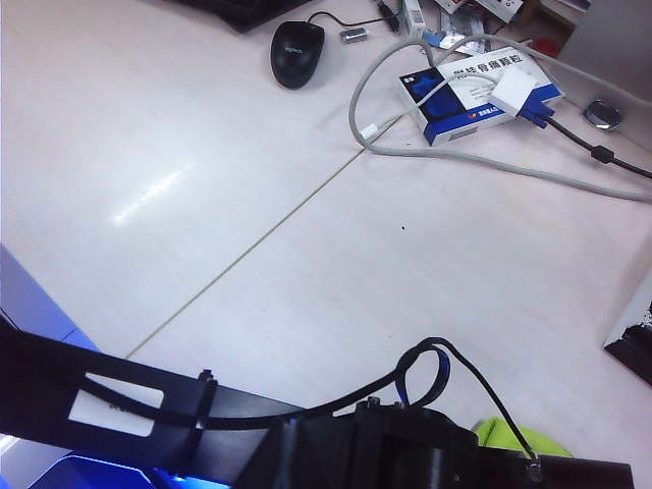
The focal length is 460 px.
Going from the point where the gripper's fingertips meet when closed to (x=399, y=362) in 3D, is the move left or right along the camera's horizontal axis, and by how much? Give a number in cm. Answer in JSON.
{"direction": "right", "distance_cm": 7.0}

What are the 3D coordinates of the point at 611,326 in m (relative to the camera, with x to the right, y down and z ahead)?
(0.283, 0.084, 0.471)

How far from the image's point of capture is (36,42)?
0.573 meters

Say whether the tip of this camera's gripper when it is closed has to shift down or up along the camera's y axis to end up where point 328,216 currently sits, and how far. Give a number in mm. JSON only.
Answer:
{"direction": "up", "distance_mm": 66}

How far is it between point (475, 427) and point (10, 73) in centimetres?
63.7

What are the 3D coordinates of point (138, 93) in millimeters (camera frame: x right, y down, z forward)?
(-229, -177, 550)

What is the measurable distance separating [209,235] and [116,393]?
322 mm

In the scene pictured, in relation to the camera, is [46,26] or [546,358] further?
[46,26]

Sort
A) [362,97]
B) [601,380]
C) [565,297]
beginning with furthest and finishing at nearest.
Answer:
[362,97] → [565,297] → [601,380]

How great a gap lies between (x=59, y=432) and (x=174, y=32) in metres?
0.571

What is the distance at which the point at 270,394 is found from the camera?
0.409 meters

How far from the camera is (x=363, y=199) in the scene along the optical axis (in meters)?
0.513

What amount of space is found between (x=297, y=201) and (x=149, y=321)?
192 millimetres

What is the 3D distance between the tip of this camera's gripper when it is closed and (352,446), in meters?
0.094

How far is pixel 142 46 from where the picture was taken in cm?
58.5

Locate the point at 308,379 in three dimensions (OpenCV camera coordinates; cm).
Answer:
(-2.1, 12.3, 41.8)

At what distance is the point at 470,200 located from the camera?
1.726ft

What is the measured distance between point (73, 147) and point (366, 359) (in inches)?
15.18

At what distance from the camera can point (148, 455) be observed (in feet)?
0.516

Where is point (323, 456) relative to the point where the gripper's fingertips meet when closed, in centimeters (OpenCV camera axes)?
(0.6, 4.3, 7.9)

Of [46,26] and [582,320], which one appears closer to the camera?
[582,320]

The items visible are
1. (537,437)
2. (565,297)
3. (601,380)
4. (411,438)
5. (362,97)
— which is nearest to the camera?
(411,438)

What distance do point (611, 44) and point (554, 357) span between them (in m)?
0.362

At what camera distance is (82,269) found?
0.444 metres

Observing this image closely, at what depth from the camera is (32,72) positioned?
1.804 ft

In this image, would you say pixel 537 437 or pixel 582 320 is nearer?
pixel 537 437

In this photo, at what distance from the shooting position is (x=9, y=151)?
0.497 m
